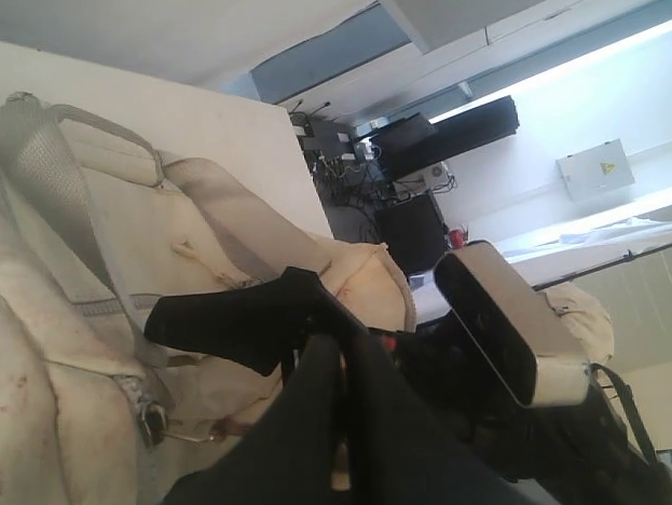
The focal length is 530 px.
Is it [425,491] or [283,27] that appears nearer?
[425,491]

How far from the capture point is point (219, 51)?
582 millimetres

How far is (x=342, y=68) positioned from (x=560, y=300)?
168.4 cm

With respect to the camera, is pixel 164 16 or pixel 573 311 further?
pixel 573 311

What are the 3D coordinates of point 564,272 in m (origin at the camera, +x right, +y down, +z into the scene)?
(1.201, 0.103, 2.803)

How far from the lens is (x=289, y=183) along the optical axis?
701mm

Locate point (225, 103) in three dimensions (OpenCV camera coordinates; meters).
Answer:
(-0.128, -0.174, 0.610)

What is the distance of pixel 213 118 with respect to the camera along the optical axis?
571 mm

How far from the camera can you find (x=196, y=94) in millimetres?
557

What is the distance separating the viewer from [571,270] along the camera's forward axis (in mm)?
2792

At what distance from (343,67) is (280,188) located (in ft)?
6.35

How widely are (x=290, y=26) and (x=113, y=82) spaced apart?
0.750 ft

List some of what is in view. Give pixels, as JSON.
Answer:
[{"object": "white box", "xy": [595, 175]}]

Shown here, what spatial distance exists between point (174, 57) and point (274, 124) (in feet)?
0.62

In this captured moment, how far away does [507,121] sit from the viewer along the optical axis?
4.03m

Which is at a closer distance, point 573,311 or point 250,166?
point 250,166

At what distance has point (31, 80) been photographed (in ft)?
1.17

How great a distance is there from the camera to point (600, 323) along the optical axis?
9.190 feet
